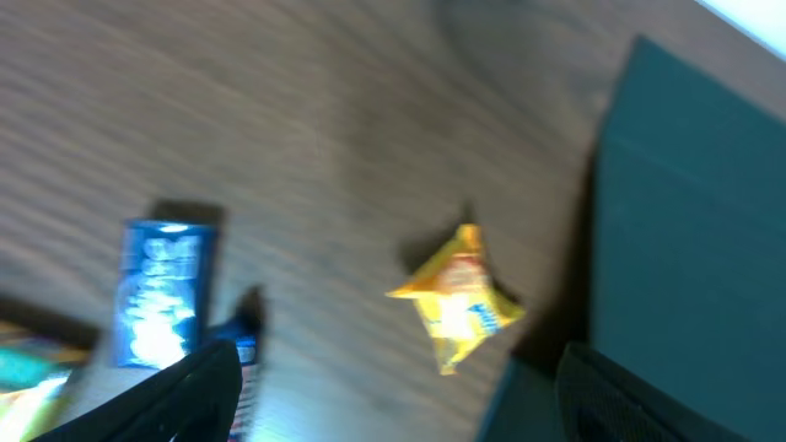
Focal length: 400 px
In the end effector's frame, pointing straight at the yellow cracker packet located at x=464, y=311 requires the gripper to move down.
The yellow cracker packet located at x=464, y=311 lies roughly 13.3 centimetres from the fingertips.
